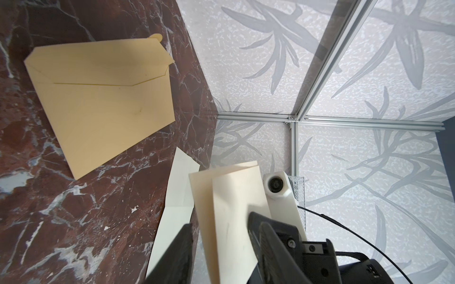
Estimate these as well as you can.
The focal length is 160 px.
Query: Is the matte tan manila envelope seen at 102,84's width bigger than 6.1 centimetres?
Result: Yes.
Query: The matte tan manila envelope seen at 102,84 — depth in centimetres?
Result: ~19.6 centimetres.
